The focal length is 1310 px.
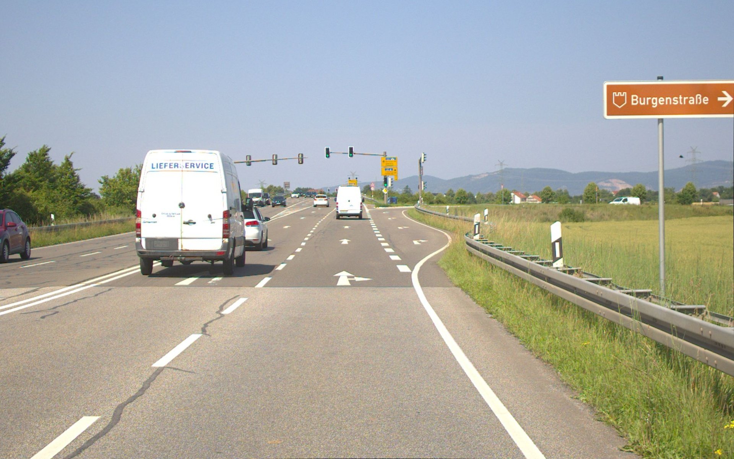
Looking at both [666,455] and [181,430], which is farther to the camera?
[181,430]

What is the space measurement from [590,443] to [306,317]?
31.0 ft

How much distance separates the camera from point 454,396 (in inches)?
421

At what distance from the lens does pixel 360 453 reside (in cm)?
817

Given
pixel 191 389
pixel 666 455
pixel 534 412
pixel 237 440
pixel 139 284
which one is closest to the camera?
pixel 666 455

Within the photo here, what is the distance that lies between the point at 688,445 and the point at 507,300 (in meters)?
12.3

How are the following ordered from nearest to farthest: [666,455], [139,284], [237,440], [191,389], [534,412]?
[666,455], [237,440], [534,412], [191,389], [139,284]

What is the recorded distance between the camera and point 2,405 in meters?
10.0

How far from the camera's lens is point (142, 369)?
12.3 metres

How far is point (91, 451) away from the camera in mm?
8166

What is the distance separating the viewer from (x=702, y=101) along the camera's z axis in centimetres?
1413

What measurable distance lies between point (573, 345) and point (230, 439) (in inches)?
236

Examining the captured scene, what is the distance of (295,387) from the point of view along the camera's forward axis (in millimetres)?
11132

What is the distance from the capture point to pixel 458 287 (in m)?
24.2

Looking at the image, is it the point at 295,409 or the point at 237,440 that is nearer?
the point at 237,440

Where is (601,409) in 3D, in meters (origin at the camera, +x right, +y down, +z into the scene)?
(1.81, 1.40, 10.01)

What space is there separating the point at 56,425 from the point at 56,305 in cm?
1065

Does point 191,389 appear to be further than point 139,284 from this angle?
No

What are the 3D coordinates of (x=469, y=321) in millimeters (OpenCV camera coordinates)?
(1405, 1285, 17588)

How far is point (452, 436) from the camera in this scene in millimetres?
8878

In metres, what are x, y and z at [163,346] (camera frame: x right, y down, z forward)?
(-2.17, 1.31, 14.12)

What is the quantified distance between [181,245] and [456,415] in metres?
17.2

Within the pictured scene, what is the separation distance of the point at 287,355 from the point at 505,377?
102 inches
